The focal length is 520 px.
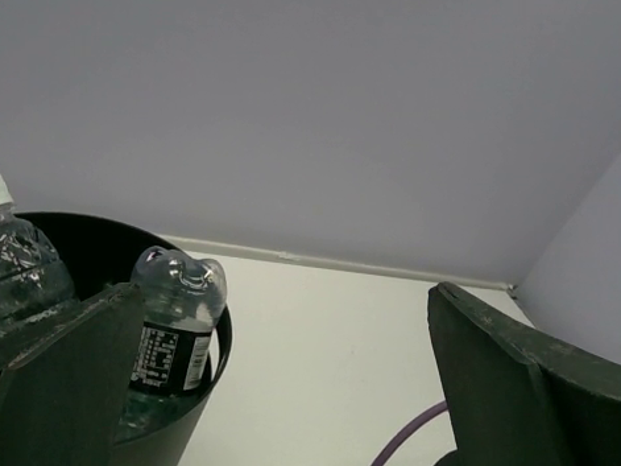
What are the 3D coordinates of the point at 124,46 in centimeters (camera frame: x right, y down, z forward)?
(-23.3, -23.3, 64.1)

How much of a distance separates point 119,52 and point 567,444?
26.89 inches

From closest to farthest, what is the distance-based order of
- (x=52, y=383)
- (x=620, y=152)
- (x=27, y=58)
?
(x=52, y=383) → (x=27, y=58) → (x=620, y=152)

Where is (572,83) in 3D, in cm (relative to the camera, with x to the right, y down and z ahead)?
(43.3, -24.6, 85.0)

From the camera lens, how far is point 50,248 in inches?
13.07

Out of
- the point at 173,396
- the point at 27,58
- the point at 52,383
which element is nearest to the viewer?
the point at 52,383

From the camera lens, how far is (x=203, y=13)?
0.640 meters

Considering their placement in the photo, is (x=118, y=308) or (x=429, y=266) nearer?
(x=118, y=308)

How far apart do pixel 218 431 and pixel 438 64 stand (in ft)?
1.924

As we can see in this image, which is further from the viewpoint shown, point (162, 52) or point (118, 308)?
point (162, 52)

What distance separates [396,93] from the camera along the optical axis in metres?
0.777

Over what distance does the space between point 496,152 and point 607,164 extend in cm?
25.8

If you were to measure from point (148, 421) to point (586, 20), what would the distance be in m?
0.827

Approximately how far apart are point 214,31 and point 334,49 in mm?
166

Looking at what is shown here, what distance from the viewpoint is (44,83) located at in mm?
643

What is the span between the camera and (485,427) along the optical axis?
10.5 centimetres

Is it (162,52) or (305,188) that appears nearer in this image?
(162,52)

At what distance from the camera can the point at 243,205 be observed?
832 mm

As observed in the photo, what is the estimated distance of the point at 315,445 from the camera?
591 mm

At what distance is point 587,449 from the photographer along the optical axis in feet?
0.224

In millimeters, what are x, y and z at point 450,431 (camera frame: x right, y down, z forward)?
(186, 264, 686)

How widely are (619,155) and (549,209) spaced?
157mm

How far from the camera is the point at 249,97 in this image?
72.3 cm
